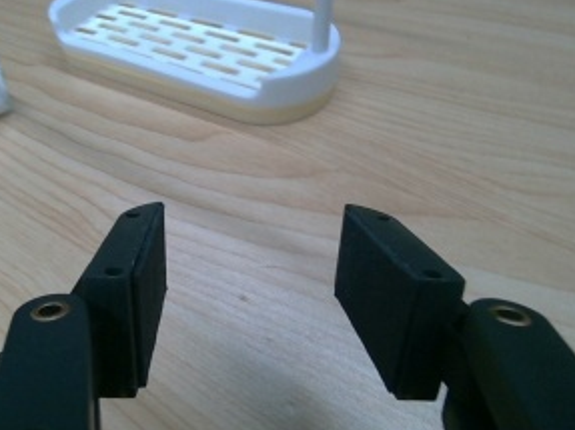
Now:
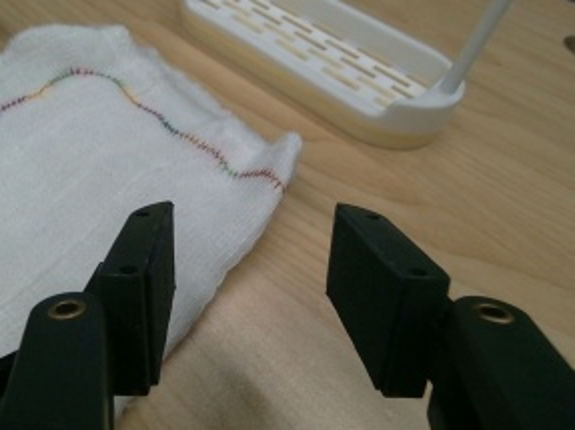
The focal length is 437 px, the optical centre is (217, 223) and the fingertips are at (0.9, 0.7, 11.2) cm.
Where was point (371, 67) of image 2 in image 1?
[253, 45]
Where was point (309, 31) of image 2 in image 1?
[188, 27]
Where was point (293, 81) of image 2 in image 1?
[173, 84]
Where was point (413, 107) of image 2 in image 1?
[288, 76]
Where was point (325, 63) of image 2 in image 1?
[204, 56]
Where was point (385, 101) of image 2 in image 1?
[265, 77]
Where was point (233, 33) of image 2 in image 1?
[108, 54]
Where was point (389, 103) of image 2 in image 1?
[266, 79]
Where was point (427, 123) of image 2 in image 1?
[311, 87]
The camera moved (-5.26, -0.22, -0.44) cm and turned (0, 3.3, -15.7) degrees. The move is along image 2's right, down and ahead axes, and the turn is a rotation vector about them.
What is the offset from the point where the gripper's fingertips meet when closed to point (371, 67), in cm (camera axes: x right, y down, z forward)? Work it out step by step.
Same point in image 1: (253, 45)
Lens distortion: small
Corrected for the turn = (253, 45) rotated by (0, -3.3, 15.7) degrees = (275, 59)
Disparity in x = 275 - 371 = -96 px
Pixels from centre = 275 - 217 = 58 px
Depth = (focal length · move right - pixels from centre · move ahead) / disparity = (437 · (-5.26) - 58 · (-0.44)) / (-96) = (-2298.62 - (-25.52)) / (-96) = -2273.1 / (-96) = 23.7 cm
Right of the camera = (x - centre x) · depth / focal length = (371 - 217) · 23.7 / 437 = 8.4 cm
Down from the camera = (y - centre y) · depth / focal length = (67 - 223) · 23.7 / 437 = -8.5 cm
Offset = (right, down, depth) - fingertips = (8.4, -8.5, 23.7) - (0.9, 0.7, 11.2) = (7.5, -9.2, 12.5) cm
Would closing now pinch that exact spot? no
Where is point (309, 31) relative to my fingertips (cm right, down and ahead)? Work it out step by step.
Same point in image 1: (188, 27)
Lens distortion: small
Corrected for the turn = (188, 27) rotated by (0, -3.3, 15.7) degrees = (217, 23)
Disparity in x = 217 - 309 = -92 px
Pixels from centre = 217 - 217 = 0 px
Depth = (focal length · move right - pixels from centre · move ahead) / disparity = (437 · (-5.26) - 0 · (-0.44)) / (-92) = (-2298.62 - 0) / (-92) = -2298.62 / (-92) = 25.0 cm
Right of the camera = (x - centre x) · depth / focal length = (309 - 217) · 25.0 / 437 = 5.3 cm
Down from the camera = (y - centre y) · depth / focal length = (31 - 223) · 25.0 / 437 = -11.0 cm
Offset = (right, down, depth) - fingertips = (5.3, -11.0, 25.0) - (0.9, 0.7, 11.2) = (4.4, -11.7, 13.8) cm
Would closing now pinch that exact spot? no
